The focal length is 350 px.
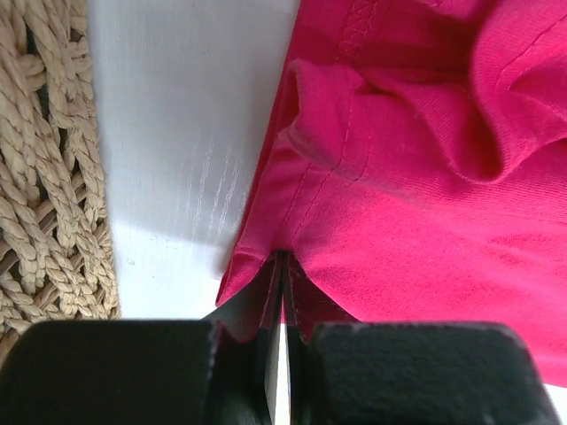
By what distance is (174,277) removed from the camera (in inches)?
6.83

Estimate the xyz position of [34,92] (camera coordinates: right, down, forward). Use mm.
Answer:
(-57, -29, 80)

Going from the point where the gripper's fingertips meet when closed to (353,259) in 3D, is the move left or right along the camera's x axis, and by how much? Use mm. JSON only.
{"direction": "right", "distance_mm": 33}

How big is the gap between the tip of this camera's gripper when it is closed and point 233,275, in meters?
0.022

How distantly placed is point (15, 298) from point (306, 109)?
0.098m

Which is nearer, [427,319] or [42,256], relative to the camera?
[42,256]

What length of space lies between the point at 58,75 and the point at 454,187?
10.8 centimetres

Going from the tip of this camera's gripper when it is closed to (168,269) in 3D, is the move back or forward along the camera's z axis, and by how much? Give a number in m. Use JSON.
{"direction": "forward", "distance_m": 0.020}

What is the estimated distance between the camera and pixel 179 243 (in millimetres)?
154

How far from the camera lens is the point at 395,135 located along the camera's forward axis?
9.3 cm

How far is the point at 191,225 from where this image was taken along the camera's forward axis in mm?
145

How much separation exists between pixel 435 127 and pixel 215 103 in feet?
0.211

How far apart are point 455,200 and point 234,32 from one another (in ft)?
0.255

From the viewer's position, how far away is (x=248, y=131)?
0.111 meters

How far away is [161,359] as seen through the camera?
29 mm

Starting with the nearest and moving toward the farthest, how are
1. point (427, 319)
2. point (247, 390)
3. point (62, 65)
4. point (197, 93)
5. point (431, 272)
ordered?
point (247, 390) → point (62, 65) → point (197, 93) → point (431, 272) → point (427, 319)

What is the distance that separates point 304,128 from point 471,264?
0.307 feet

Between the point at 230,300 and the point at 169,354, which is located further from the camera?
the point at 230,300

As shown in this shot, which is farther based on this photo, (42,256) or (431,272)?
(431,272)

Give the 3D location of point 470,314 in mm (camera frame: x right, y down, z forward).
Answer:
(88, 45, 150)

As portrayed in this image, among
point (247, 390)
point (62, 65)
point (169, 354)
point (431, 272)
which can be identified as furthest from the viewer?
point (431, 272)

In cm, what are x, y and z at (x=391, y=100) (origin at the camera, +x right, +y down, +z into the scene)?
(3.1, -3.1, 9.2)

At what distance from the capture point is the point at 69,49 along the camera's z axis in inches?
3.37

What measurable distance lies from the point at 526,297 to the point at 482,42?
11.3cm

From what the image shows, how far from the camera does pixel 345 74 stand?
3.57 inches

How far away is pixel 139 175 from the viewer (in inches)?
5.07

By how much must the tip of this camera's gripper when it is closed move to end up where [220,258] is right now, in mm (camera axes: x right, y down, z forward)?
(-25, 3, 9)
